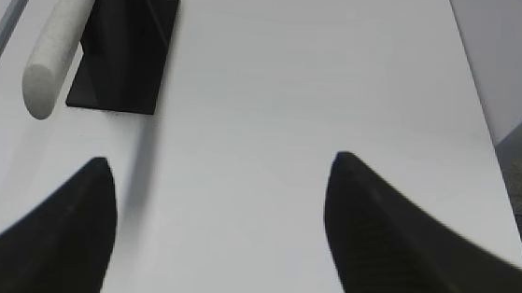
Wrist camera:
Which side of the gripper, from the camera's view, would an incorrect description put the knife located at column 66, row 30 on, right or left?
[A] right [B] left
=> A
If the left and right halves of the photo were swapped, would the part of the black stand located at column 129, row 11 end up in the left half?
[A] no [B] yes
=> A
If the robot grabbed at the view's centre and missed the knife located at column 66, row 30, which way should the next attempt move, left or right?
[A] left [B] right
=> A
